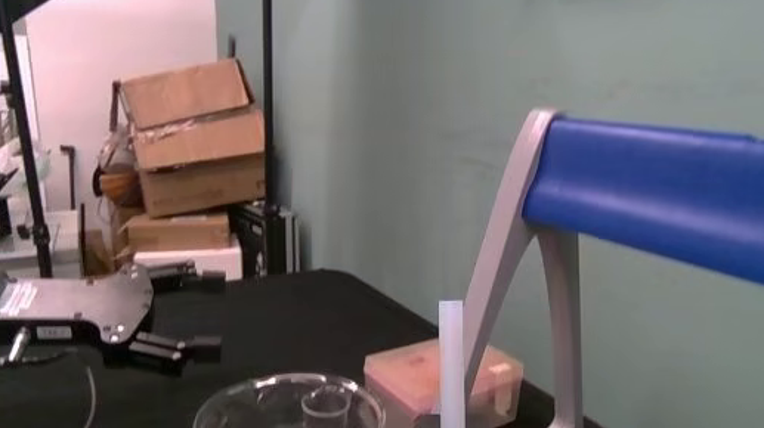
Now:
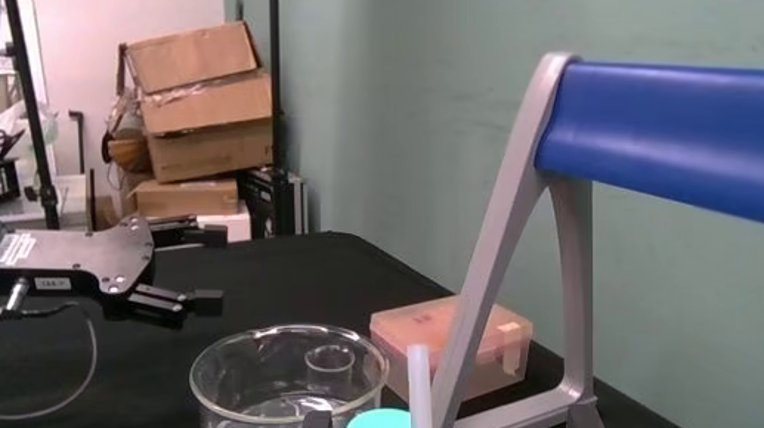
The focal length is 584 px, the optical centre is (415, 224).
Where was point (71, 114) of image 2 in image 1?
[62, 148]
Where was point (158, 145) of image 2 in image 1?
[150, 180]
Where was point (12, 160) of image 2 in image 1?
[5, 197]
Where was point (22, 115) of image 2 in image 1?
[16, 153]
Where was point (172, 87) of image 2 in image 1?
[164, 123]
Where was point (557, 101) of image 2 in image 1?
[543, 156]
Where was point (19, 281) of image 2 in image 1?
[22, 330]
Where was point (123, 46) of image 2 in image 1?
[117, 83]
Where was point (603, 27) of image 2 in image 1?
[587, 71]
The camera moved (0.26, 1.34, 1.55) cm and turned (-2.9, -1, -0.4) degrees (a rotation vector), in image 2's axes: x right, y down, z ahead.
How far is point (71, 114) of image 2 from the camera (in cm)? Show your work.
Match in image 1: (62, 148)
Lens distortion: small
Without the rotation = (62, 148) rotated by (2.9, 1, 0.4) degrees = (74, 116)
Disparity in x = 74 − 71 = 3 px, too small to triangulate
Estimated depth ≈ 238.3 cm
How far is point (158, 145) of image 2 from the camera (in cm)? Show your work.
Match in image 1: (150, 180)
Lens distortion: small
Without the rotation = (150, 180) rotated by (2.9, 1, 0.4) degrees = (161, 149)
Disparity in y = 149 − 145 = 4 px, too small to triangulate
Estimated depth ≈ 178.7 cm
